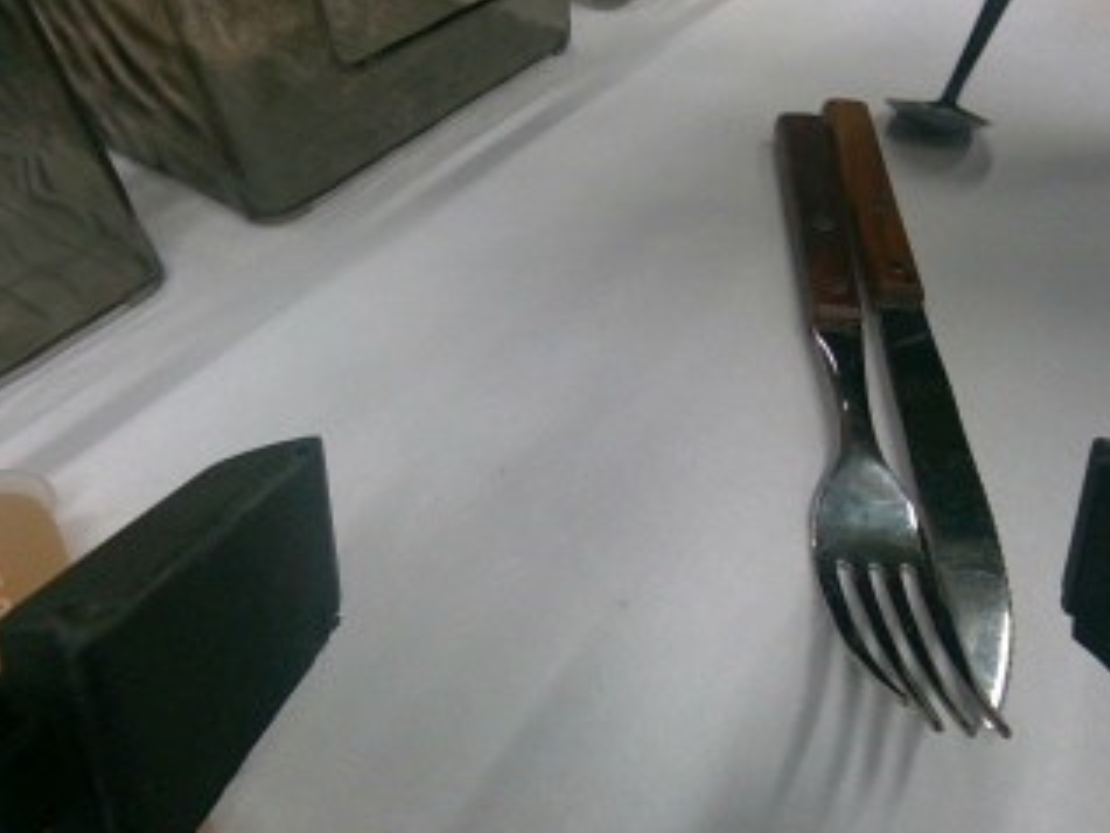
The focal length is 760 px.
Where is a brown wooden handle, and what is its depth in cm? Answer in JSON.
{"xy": [803, 138], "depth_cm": 24.1}
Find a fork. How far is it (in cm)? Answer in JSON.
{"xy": [873, 568], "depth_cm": 15.0}
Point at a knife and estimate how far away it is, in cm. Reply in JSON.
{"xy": [957, 523], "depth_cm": 15.5}
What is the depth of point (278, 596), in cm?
7.3
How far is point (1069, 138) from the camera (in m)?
0.272
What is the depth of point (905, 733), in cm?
13.5
